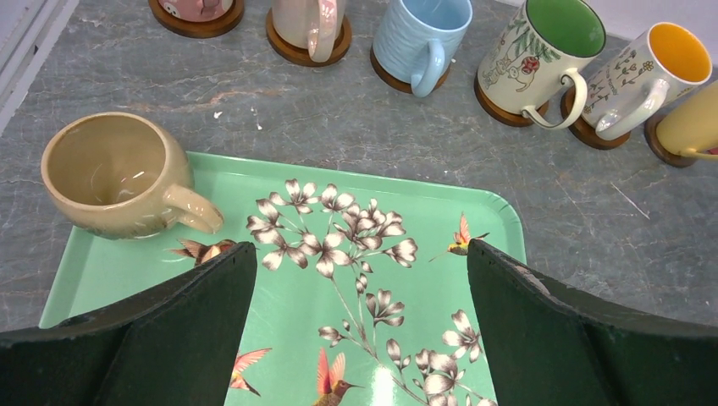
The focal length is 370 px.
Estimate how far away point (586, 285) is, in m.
0.432
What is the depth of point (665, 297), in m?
0.451
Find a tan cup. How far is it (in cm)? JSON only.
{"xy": [687, 131], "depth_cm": 50.2}
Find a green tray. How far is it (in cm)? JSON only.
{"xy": [297, 309], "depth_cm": 34.8}
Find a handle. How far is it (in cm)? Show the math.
Pixel: (425, 79)
Edges: (415, 96), (441, 44)
Size in the image = √((441 − 415)² + (96 − 44)²) = 58 px
Actual size ≈ 6.2 cm
Depth = focal length × actual size ÷ size in the image = 370 × 6.2 ÷ 58 = 39.6 cm
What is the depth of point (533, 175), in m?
0.473
